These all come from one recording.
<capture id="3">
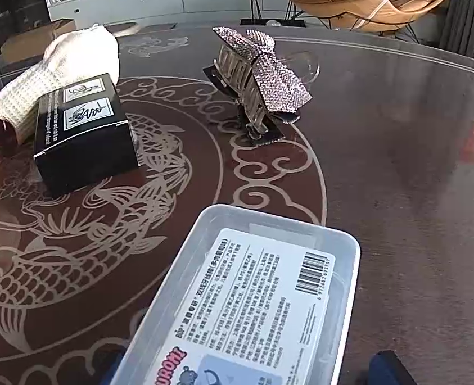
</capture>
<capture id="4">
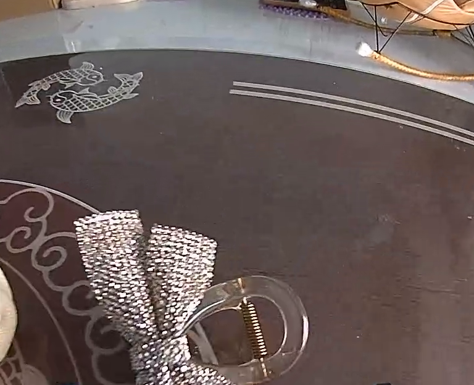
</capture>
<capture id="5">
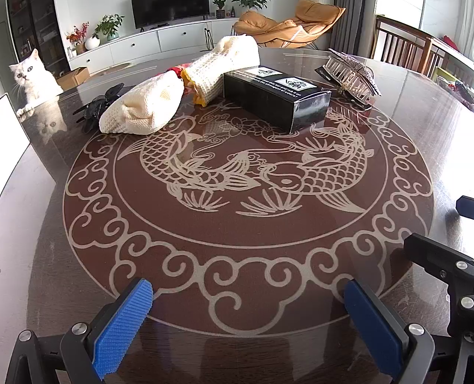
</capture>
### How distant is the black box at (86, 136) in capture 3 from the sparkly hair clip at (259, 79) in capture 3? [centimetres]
9.8 centimetres.

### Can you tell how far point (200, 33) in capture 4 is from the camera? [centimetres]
168.4 centimetres.

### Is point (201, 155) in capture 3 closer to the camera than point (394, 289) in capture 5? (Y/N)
N.

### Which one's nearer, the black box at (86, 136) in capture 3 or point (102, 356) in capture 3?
Point (102, 356) in capture 3.

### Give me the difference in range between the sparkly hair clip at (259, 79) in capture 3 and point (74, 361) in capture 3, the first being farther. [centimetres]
7.7 centimetres.

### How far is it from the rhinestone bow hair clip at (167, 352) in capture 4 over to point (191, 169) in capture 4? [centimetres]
13.3 centimetres.

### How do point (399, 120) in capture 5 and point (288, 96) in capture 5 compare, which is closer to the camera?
Point (288, 96) in capture 5.

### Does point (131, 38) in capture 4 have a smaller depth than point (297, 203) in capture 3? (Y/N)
N.

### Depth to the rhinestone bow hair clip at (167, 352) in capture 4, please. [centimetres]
8.4 centimetres.

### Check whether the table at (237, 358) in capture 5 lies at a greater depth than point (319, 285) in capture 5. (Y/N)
N.

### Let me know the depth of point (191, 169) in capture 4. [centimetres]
20.6 centimetres.

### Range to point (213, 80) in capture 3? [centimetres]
24.3 centimetres.

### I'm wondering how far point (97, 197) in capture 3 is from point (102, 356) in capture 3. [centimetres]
9.4 centimetres.

